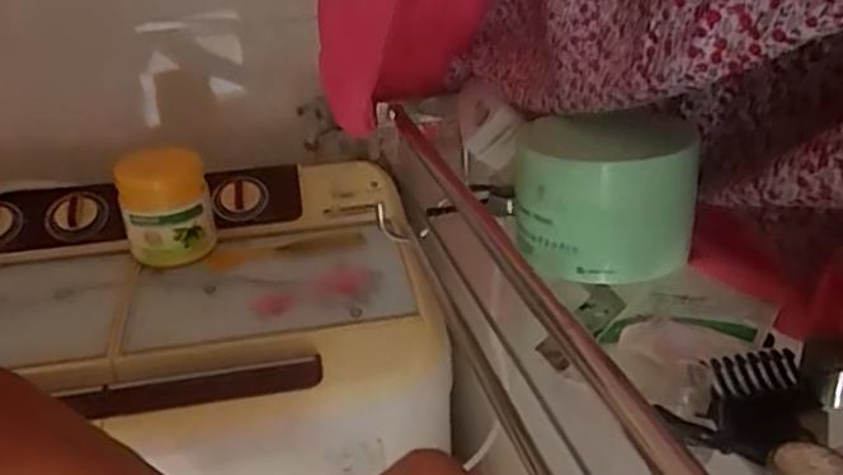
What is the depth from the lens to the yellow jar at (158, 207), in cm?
97.7
